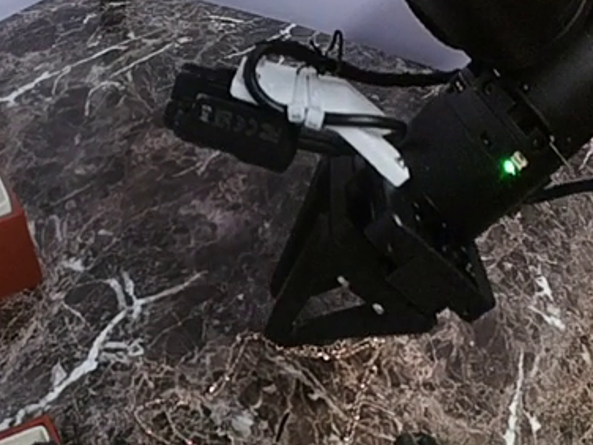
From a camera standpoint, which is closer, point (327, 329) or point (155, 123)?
point (327, 329)

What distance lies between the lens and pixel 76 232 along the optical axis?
31.9 centimetres

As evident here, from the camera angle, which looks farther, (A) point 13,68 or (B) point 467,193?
(A) point 13,68

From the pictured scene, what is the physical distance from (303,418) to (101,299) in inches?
5.06

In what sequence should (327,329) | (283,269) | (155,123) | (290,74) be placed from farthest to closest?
(155,123)
(283,269)
(327,329)
(290,74)

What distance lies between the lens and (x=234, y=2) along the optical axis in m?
0.674

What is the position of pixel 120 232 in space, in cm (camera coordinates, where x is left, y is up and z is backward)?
(10.9, -0.7, -32.4)

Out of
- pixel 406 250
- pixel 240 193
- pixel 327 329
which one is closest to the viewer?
pixel 406 250

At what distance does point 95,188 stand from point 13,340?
0.421ft

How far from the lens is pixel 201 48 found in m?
0.511

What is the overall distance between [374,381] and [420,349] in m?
0.035

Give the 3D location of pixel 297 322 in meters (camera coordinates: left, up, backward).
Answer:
(-0.001, -0.047, -0.252)

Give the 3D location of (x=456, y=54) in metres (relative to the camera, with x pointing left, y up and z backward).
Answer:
(-0.191, 0.191, -0.593)

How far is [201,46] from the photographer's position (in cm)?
51.1

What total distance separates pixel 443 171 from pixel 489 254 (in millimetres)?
175

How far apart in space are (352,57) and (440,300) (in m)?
0.391

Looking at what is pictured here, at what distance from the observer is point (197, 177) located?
0.371m

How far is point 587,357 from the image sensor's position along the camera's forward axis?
0.300 metres

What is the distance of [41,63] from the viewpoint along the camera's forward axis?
45.8 centimetres

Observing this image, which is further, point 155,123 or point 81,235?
point 155,123

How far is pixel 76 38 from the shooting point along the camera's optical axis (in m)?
0.503

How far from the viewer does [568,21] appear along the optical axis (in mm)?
148

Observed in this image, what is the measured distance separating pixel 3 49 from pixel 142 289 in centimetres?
34.5
